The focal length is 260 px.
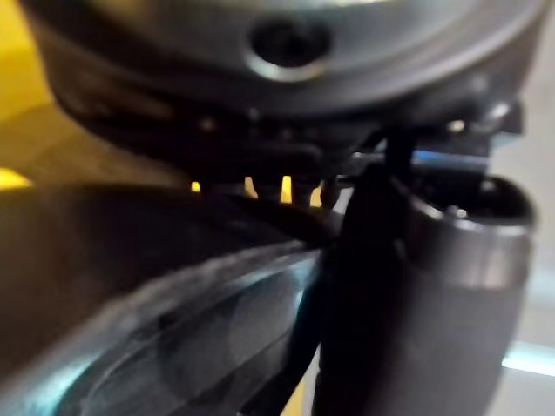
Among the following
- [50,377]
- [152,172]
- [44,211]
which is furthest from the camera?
[152,172]

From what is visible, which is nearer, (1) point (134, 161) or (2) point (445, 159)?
(2) point (445, 159)

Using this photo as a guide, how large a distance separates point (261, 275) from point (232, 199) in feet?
0.087

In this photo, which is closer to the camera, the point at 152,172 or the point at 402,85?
the point at 402,85

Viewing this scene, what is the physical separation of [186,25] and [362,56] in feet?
0.093

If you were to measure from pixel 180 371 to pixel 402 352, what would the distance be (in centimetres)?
4.2

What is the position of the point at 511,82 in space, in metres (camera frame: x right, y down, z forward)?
(0.048, -0.026, 0.052)

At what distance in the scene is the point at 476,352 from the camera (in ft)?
0.134

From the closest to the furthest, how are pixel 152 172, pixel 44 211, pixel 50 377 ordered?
pixel 50 377
pixel 44 211
pixel 152 172

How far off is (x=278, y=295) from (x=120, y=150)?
0.263ft

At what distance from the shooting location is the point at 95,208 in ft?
0.186

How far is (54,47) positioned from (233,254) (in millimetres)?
44

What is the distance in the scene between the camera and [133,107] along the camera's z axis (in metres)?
0.051

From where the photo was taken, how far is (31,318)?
3.7cm

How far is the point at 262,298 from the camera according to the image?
5.6 cm

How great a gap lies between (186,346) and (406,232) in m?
0.045

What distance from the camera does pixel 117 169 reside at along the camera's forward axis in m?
0.098

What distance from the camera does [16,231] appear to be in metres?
0.051

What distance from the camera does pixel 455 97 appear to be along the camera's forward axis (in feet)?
0.156

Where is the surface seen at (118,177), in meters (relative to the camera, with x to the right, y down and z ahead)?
(-0.057, -0.011, 0.098)

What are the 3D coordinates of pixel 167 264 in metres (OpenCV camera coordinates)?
(-0.019, 0.010, 0.047)

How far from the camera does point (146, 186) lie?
67 mm

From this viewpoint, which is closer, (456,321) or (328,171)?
(456,321)
